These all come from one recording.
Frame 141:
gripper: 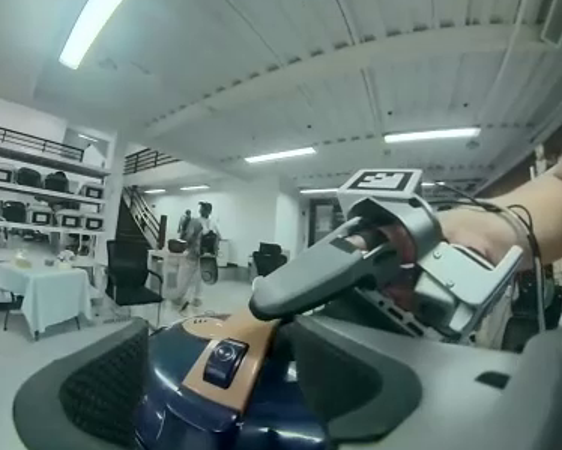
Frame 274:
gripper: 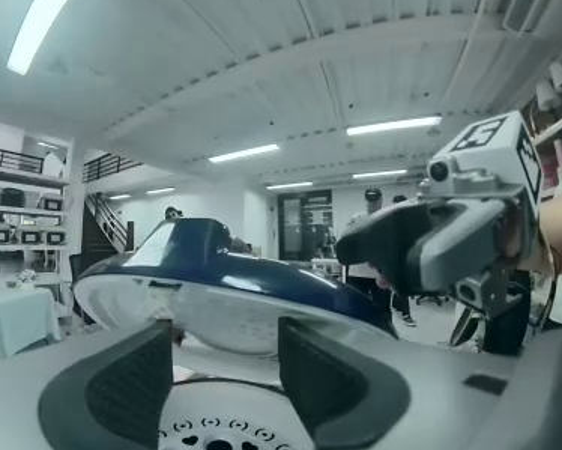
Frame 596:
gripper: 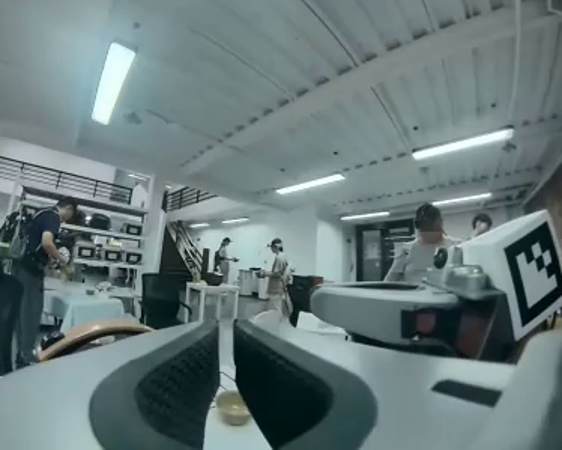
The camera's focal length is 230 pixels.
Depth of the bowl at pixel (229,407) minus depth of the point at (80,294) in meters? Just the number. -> -1.25
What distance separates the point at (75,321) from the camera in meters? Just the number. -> 1.42
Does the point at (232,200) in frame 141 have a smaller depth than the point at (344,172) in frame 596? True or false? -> false
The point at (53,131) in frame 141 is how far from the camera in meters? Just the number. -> 4.89
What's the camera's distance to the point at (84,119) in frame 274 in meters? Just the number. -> 2.30
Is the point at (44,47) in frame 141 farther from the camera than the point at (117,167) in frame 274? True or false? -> false
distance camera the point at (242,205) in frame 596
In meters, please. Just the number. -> 5.23
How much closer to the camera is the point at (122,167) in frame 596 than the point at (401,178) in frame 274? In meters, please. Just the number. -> 2.52
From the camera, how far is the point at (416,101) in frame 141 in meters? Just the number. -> 2.56
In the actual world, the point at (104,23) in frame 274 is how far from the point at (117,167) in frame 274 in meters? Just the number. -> 4.66
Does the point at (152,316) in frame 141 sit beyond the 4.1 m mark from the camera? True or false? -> false
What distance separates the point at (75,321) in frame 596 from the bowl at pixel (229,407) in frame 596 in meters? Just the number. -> 1.91
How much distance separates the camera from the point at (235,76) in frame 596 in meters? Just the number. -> 1.88
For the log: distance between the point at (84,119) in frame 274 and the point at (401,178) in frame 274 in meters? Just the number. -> 6.73
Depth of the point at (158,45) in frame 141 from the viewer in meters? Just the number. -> 1.59
